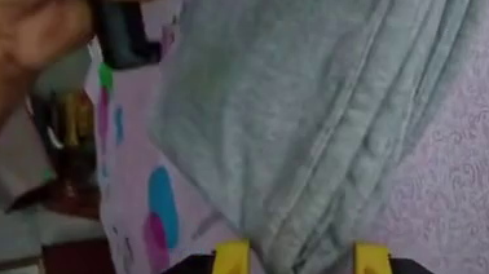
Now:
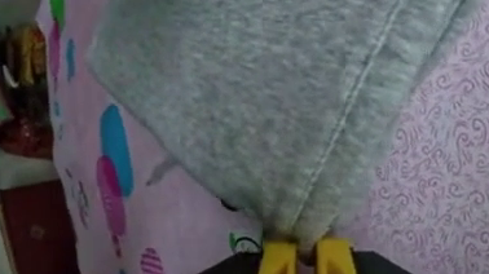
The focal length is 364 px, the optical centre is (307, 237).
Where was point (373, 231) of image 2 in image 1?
hidden
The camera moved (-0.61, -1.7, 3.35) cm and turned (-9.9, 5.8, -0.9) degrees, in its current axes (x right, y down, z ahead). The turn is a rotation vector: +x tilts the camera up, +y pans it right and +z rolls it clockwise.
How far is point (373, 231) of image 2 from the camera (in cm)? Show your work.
In image 1: hidden, so can't triangulate
Estimated depth ≈ 18.5 cm
